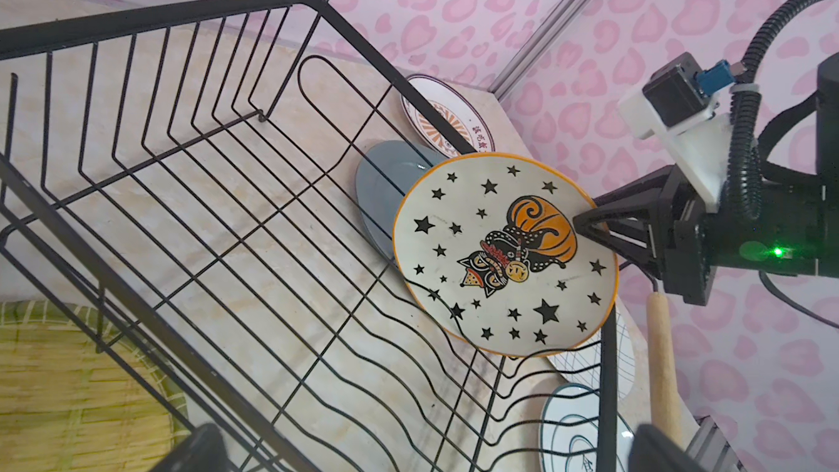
[request] In a right-to-left scan of the image, is the green-rimmed woven plate seen at (1,419) met after or before the midpoint?
[reply] after
[request] Would cropping away the left half of this picture keep the part of the green-rimmed woven plate seen at (1,419) in view?
[reply] no
